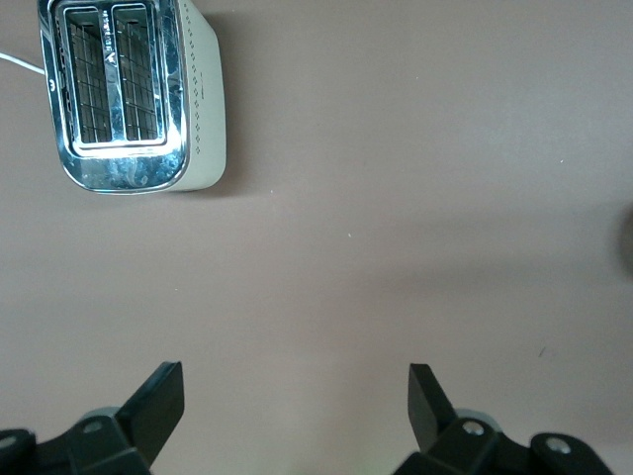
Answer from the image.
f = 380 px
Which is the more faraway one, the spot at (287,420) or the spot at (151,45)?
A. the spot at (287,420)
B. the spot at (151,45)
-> A.
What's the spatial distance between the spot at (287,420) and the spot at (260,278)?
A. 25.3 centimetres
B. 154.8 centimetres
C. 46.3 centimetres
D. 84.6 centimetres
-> A.
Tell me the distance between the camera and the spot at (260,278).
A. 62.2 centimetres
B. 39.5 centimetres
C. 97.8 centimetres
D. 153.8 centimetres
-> A.
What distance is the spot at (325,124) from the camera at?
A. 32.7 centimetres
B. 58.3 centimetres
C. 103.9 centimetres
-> B.
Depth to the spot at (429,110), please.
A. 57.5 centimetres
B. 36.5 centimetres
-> A.
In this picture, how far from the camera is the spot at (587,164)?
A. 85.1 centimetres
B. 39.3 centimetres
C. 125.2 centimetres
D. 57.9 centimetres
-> D.
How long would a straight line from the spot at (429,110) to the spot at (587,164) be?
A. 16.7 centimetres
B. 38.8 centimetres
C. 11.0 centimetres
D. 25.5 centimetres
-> D.
